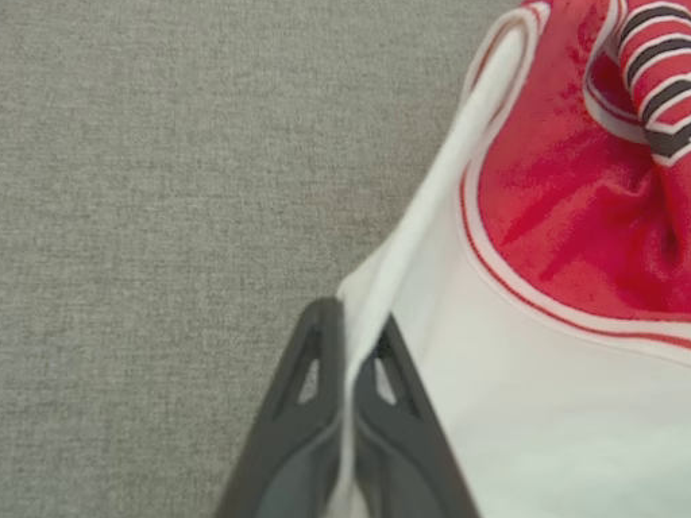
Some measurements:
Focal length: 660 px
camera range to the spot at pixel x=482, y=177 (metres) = 0.176
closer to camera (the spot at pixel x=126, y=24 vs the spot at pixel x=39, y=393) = spot at pixel x=39, y=393
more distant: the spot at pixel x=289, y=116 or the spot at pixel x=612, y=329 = spot at pixel x=289, y=116
